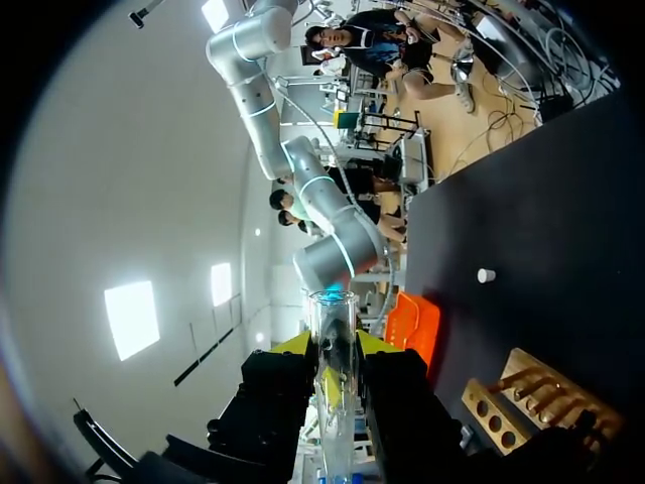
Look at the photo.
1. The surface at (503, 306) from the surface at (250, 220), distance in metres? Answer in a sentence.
A straight line from the surface at (503, 306) to the surface at (250, 220) would be 4.18 m long.
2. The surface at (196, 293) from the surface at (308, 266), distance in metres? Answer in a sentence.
A straight line from the surface at (196, 293) to the surface at (308, 266) would be 2.54 m long.
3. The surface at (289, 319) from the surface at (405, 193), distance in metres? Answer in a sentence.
A straight line from the surface at (289, 319) to the surface at (405, 193) would be 4.40 m long.
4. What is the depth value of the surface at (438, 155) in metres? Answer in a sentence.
Relative to the camera, the surface at (438, 155) sits at a depth of 1.73 m.
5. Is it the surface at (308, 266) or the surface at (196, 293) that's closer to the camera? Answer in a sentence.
In the comparison between the surface at (308, 266) and the surface at (196, 293), the closer to the camera is the surface at (308, 266).
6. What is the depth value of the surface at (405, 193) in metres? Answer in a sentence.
From the lens, the surface at (405, 193) is about 2.28 m away.
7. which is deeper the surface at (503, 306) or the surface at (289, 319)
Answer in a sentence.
Comparing the surface at (289, 319) and the surface at (503, 306), the more distant object is the surface at (289, 319).
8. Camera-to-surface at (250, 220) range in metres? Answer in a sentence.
The distance between the camera and the surface at (250, 220) comes out to 3.92 m.
